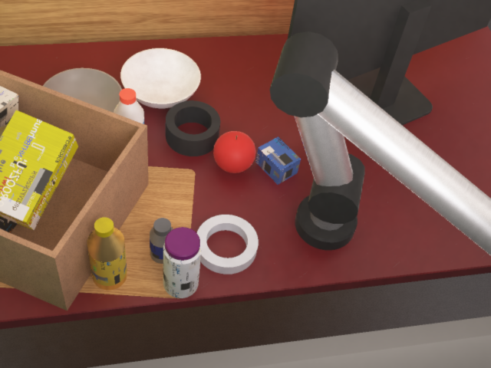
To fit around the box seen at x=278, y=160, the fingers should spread eight centimetres.
